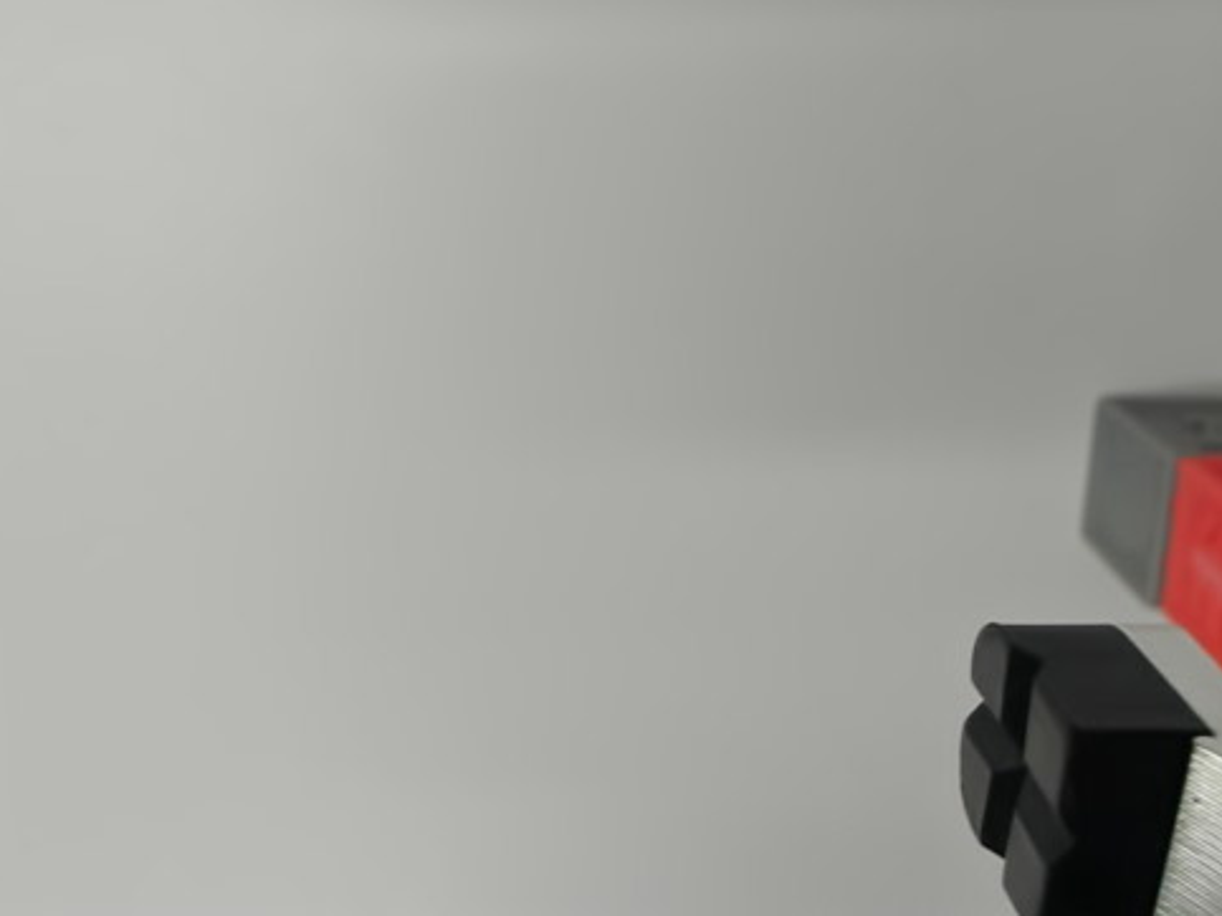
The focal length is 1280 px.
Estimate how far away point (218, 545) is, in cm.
47.4
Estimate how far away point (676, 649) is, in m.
0.481
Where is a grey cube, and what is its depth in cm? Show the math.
Pixel: (1139, 433)
Edges: (1096, 545), (1212, 394)
Size in the image = sqrt((1212 - 1096)^2 + (545 - 394)^2) = 190 px
Real size: about 6.5 cm
Depth = focal length * real size / size in the image = 1280 * 6.5 / 190 = 43.8 cm
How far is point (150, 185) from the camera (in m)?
0.438
